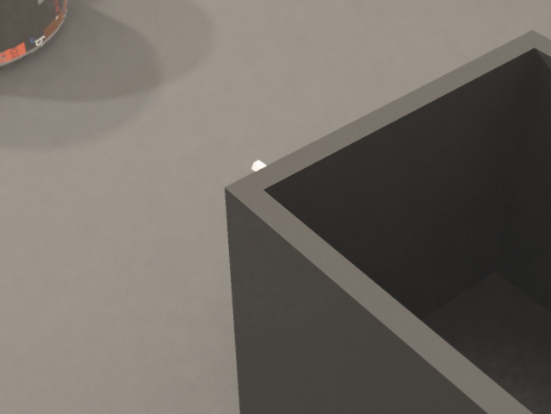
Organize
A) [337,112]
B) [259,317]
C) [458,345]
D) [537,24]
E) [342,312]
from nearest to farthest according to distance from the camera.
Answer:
1. [342,312]
2. [259,317]
3. [458,345]
4. [337,112]
5. [537,24]

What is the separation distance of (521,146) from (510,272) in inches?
1.73

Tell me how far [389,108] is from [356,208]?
0.079 ft

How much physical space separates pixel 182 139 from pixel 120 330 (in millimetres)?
88

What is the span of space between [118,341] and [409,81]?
0.15m

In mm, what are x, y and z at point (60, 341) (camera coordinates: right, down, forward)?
(-60, 38, 289)

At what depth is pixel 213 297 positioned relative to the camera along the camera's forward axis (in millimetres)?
300

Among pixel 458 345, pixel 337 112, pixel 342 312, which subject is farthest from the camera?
pixel 337 112

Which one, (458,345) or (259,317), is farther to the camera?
(458,345)

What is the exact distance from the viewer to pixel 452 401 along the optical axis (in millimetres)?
177

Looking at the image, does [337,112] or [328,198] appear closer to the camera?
[328,198]

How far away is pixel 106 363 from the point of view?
282 millimetres

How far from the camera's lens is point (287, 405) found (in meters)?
0.24

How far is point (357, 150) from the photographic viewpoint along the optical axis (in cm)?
22.7

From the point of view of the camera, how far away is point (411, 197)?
0.25 metres

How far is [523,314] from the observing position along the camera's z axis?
0.29m

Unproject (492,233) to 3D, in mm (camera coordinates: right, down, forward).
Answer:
(60, 7, 287)

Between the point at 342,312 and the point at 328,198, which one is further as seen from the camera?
the point at 328,198

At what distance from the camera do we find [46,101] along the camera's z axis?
1.229 ft

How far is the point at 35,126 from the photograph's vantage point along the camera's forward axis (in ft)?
1.19

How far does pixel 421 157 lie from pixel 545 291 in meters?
0.07

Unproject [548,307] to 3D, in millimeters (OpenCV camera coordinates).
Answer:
(77, 28, 289)

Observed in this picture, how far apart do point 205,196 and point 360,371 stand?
0.471 ft
